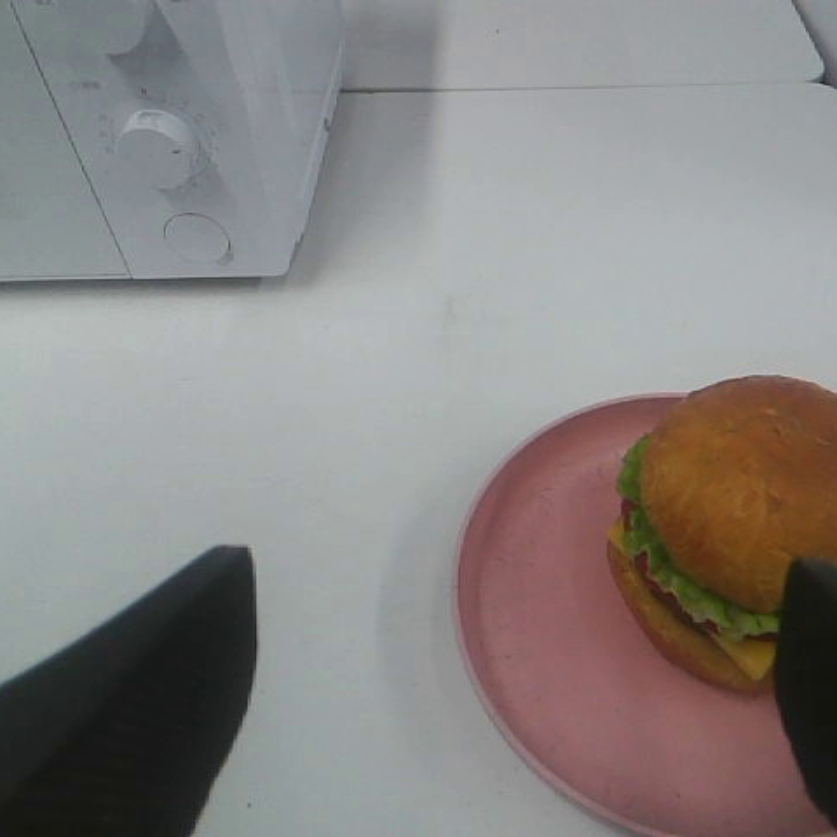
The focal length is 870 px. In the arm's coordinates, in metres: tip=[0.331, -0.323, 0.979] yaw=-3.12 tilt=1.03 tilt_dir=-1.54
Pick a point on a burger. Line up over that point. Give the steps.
Burger: at (762, 525)
Spot straight below the gripper: below the picture
Error right in the picture ≈ 0.085 m
Error up in the picture ≈ 0.100 m
Picture right, in the arm's axes = (cos(yaw), sin(yaw)) = (cos(-3.12), sin(-3.12)) = (-1.000, -0.022)
Picture up, in the arm's axes = (-sin(yaw), cos(yaw)) = (0.022, -1.000)
Move = error right × picture right + error up × picture up = 0.085 × (-1.000, -0.022) + 0.100 × (0.022, -1.000) = (-0.083, -0.102) m
New position = tip + move = (0.331, -0.323) + (-0.083, -0.102) = (0.248, -0.425) m
Length of the move = √((-0.083)² + (-0.102)²) = 0.132 m
Already lined up (within 0.02 m)? 0.132 ≥ 0.02, so no
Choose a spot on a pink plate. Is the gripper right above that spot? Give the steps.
Pink plate: at (544, 647)
Spot straight below the gripper: below the picture
Error right in the picture ≈ 0.011 m
Error up in the picture ≈ 0.091 m
Picture right, in the arm's axes = (cos(yaw), sin(yaw)) = (cos(-3.12), sin(-3.12)) = (-1.000, -0.022)
Picture up, in the arm's axes = (-sin(yaw), cos(yaw)) = (0.022, -1.000)
Move = error right × picture right + error up × picture up = 0.011 × (-1.000, -0.022) + 0.091 × (0.022, -1.000) = (-0.009, -0.091) m
New position = tip + move = (0.331, -0.323) + (-0.009, -0.091) = (0.322, -0.414) m
Length of the move = √((-0.009)² + (-0.091)²) = 0.091 m
Lined up (within 0.02 m)? 0.091 ≥ 0.02, so no
